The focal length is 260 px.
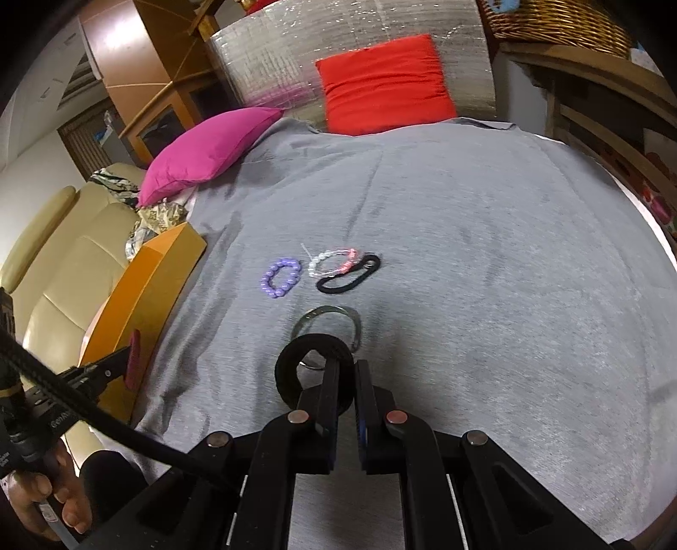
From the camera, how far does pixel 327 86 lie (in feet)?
2.147

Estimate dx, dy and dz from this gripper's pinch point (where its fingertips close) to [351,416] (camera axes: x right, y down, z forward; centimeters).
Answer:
(0.5, 5.1, 4.7)

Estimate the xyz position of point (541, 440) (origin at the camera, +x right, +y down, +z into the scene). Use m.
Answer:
(0.135, 0.097, 0.117)

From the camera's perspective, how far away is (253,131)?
1.796 ft

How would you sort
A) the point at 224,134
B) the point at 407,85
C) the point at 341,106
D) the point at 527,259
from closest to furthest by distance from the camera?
the point at 527,259, the point at 224,134, the point at 407,85, the point at 341,106

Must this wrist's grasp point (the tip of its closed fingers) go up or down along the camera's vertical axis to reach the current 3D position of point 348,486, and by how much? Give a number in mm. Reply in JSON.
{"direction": "down", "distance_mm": 94}

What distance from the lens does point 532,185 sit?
0.267 m

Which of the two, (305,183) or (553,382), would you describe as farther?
(305,183)

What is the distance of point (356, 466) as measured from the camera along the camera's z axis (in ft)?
0.501

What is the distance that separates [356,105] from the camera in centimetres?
61.9

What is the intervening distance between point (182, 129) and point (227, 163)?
54.5 centimetres

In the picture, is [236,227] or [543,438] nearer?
[543,438]

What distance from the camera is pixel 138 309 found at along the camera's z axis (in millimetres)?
286

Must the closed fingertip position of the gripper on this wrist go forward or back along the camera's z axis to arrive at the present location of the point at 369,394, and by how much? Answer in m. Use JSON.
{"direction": "back", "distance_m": 0.038}

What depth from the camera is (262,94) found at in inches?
29.76

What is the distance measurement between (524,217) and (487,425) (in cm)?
23.4

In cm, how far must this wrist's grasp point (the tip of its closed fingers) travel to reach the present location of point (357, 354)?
7.7

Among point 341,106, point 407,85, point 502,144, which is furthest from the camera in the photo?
point 341,106

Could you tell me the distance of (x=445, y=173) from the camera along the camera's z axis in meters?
0.334

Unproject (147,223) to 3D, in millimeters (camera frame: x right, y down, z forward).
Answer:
(-592, -224, 597)

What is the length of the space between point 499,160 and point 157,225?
0.856m

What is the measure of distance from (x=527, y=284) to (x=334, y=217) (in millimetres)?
248

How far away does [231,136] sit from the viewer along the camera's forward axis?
0.498m

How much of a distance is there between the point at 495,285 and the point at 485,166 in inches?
9.49

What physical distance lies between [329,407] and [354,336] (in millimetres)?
136

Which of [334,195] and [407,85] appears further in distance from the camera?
[407,85]

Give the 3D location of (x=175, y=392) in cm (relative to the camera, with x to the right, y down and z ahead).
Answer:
(-19.5, 11.0, 24.0)
